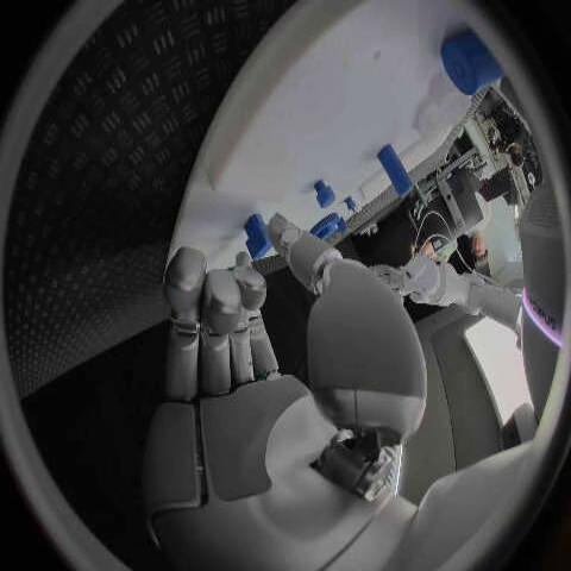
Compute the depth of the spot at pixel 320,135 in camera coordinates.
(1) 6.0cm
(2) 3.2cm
1
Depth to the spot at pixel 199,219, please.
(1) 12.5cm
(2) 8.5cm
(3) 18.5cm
2
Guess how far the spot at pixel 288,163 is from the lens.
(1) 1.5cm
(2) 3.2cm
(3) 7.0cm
3
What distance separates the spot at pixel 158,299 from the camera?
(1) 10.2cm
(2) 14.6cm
2
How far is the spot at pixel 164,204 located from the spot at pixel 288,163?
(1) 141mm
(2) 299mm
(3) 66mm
3
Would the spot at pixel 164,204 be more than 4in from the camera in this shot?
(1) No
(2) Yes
1
